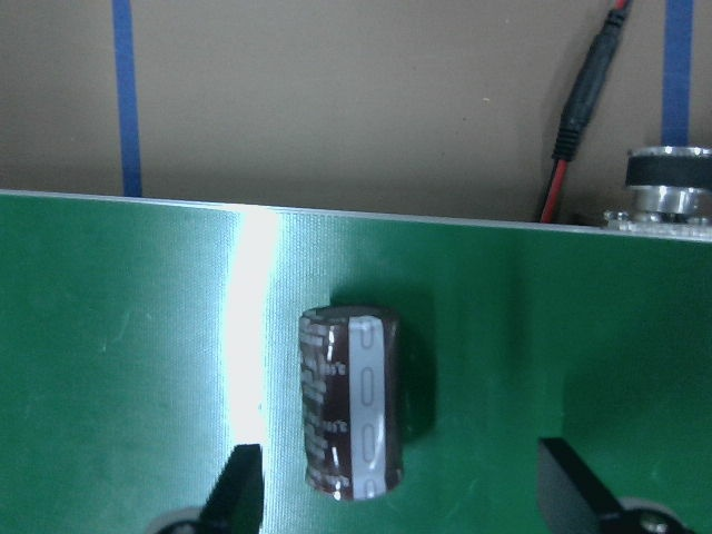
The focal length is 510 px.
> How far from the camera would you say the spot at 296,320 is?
17.3 cm
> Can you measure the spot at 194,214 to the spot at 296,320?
5.1 cm
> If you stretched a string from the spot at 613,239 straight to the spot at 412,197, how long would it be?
9.6 cm
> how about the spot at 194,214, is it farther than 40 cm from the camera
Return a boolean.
false
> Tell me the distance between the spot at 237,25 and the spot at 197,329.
14.3 cm
